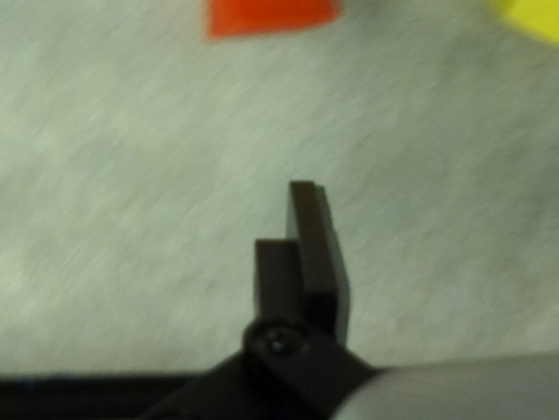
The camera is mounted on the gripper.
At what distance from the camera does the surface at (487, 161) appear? Approximately 38.1 centimeters.
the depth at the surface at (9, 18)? It's about 25.3 centimeters away.
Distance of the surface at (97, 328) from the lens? The depth is 36.7 centimeters.
